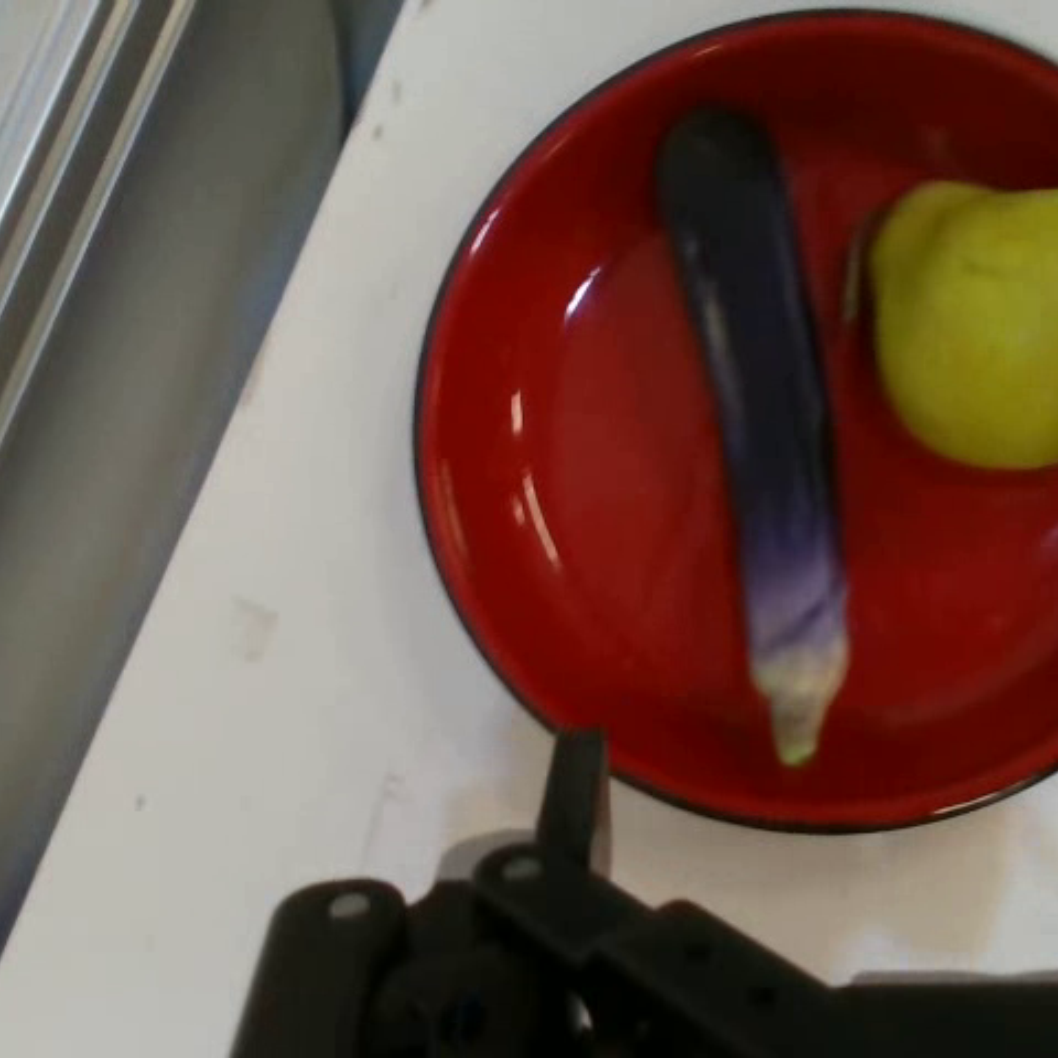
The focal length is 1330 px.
Let's figure out how wide the eggplant is. Use mm.
approx. 31 millimeters
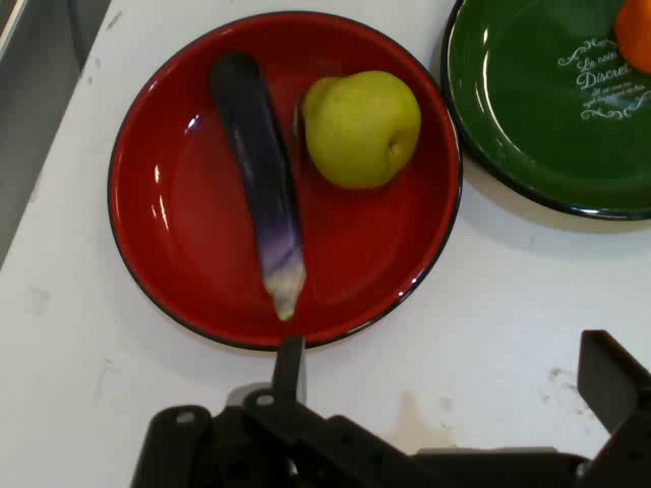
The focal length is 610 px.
Let's figure out how wide the green pear is. Use mm.
approx. 76 millimeters
